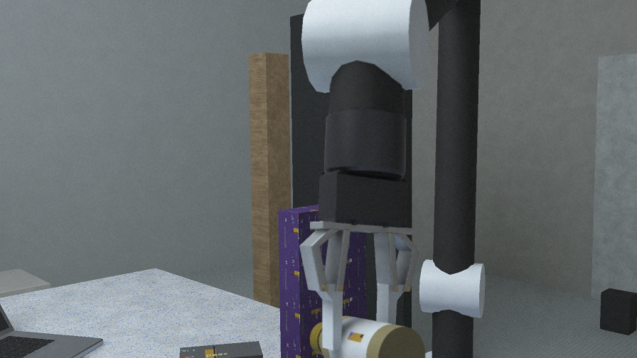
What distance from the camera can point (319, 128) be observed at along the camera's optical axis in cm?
242.2

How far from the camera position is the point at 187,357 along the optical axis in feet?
3.060

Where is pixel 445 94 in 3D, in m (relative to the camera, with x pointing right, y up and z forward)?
(0.210, 0.141, 0.975)

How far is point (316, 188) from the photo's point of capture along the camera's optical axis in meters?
2.463

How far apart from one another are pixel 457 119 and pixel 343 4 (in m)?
0.496

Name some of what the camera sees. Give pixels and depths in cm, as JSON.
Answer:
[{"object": "bottle", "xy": [370, 340], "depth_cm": 46.2}]

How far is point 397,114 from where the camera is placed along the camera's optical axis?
1.666 ft

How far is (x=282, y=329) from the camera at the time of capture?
3.519 ft

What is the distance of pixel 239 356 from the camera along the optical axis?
36.85 inches

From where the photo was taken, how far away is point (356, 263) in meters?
1.142

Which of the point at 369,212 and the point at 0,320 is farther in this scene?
the point at 0,320

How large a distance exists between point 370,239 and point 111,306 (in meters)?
1.079

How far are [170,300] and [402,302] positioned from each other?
3.182 ft

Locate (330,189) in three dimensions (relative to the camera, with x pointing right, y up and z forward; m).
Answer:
(0.010, -0.009, 0.502)

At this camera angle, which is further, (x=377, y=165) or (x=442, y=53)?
(x=442, y=53)

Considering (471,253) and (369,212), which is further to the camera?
(471,253)

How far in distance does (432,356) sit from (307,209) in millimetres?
334

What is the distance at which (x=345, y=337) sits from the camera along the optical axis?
1.606ft
